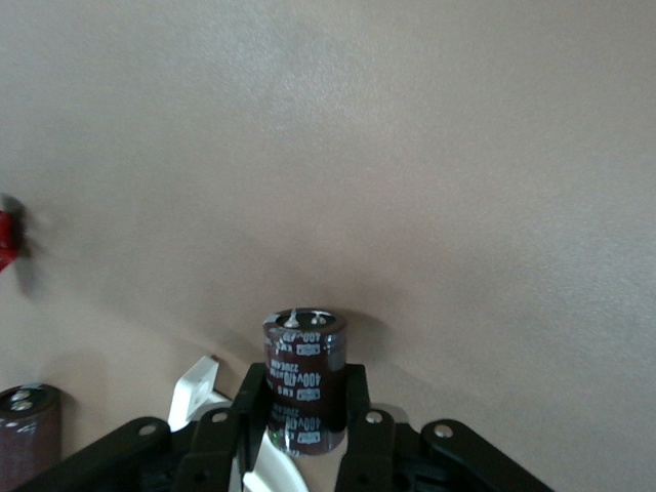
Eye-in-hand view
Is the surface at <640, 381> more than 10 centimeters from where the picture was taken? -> Yes
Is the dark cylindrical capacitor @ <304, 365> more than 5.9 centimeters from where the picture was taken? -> Yes
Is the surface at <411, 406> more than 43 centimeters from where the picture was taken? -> No
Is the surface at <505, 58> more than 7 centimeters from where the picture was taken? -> Yes
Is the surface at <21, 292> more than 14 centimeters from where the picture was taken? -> Yes
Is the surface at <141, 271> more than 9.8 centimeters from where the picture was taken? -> Yes
